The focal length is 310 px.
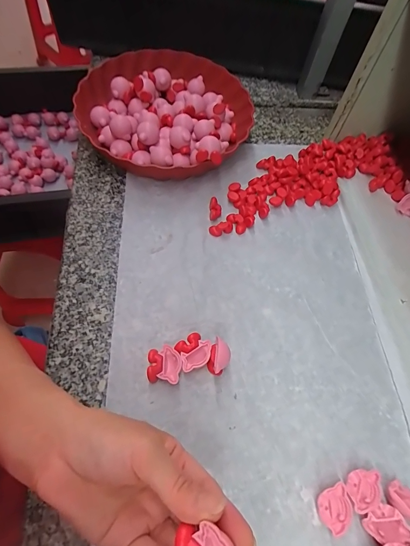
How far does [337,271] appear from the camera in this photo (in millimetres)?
393

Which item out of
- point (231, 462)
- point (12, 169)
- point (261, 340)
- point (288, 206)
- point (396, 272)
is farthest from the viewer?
point (12, 169)

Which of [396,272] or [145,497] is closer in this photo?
[145,497]

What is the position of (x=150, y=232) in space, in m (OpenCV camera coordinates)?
(-0.069, -0.051, 0.397)

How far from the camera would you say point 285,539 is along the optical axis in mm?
264

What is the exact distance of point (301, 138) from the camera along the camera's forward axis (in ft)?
1.69

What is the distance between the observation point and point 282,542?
0.864 ft

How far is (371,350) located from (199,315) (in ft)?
0.64

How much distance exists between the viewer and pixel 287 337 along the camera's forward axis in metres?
0.35

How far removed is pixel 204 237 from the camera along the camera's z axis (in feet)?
1.31

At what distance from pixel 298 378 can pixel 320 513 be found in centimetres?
11.2

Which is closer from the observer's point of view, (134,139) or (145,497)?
(145,497)

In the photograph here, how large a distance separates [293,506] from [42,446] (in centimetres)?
22.0

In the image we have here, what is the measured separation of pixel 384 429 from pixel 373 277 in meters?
0.17

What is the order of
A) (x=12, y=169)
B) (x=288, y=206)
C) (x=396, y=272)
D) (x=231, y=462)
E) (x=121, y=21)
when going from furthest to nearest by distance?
(x=12, y=169)
(x=121, y=21)
(x=288, y=206)
(x=396, y=272)
(x=231, y=462)

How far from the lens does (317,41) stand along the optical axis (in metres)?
0.48

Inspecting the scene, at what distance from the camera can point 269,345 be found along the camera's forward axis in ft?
1.12

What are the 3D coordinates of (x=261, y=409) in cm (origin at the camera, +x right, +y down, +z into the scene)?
(5.6, 13.5, 31.0)

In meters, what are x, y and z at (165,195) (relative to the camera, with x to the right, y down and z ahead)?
(-0.054, -0.107, 0.430)

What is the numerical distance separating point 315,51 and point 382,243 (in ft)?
1.06

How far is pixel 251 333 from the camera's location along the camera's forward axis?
34.6 cm

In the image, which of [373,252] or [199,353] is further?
[373,252]

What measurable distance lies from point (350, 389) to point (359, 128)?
1.221ft
